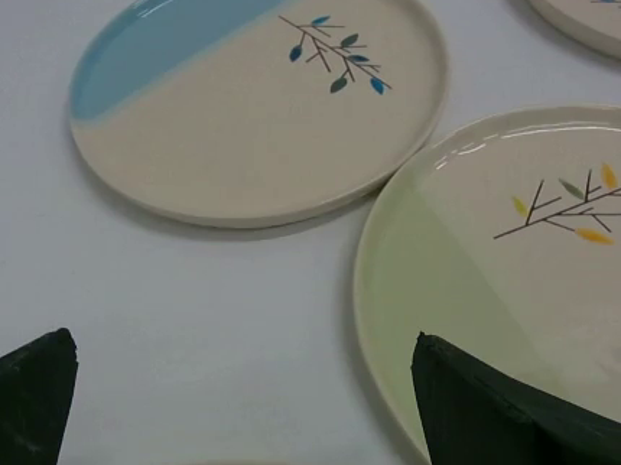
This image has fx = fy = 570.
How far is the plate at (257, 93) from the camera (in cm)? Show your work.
Physical span ≈ 20.5 cm
Opposite edges: (70, 94), (444, 94)
Apparent span = 444 − 70 = 374 px
Depth = focal length × physical span ÷ apparent span = 570 × 20.5 ÷ 374 = 31.2 cm
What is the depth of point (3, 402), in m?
0.109
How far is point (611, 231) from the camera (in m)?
0.243
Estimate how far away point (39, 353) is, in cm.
12.9
